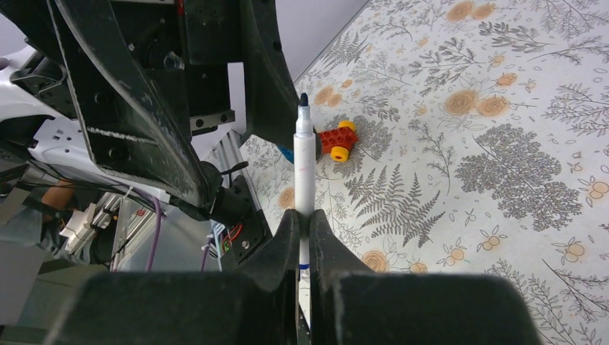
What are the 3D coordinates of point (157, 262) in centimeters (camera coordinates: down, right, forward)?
(21.0, -36.4, 75.1)

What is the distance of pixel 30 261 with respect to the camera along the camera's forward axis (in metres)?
2.071

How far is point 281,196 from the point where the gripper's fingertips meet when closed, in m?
0.407

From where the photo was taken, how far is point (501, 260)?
28.9cm

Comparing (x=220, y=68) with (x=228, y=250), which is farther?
(x=228, y=250)

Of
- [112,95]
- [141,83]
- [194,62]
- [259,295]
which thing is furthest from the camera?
[194,62]

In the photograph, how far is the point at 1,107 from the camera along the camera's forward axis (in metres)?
0.335

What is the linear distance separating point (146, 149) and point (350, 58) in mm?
532

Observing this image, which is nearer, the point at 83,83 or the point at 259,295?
the point at 259,295

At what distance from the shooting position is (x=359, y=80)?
1.841ft

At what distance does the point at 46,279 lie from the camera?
8.161ft

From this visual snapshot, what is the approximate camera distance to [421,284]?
0.033 meters

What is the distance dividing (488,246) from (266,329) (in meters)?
0.318

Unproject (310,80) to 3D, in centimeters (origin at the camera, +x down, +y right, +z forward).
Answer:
(-20.9, 0.7, 67.7)

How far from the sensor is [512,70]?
1.221 feet

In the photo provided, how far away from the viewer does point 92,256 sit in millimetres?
1347

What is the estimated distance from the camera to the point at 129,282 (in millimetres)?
33

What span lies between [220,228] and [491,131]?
1.642 ft

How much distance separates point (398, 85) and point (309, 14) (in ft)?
1.232

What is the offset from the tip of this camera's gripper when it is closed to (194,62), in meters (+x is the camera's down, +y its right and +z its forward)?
(-0.088, -0.069, 0.042)

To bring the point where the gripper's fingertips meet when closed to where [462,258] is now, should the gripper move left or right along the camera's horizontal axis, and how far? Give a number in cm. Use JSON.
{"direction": "right", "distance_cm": 15.8}

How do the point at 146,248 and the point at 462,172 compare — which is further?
the point at 146,248

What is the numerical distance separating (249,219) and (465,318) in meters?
0.554

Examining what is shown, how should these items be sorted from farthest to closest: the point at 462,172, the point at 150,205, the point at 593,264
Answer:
1. the point at 150,205
2. the point at 462,172
3. the point at 593,264

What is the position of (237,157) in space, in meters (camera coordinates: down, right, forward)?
(-0.043, -0.165, 0.731)

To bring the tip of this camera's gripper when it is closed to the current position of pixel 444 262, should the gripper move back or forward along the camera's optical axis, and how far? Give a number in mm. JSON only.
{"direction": "forward", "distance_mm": 172}

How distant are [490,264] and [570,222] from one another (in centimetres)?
7.4
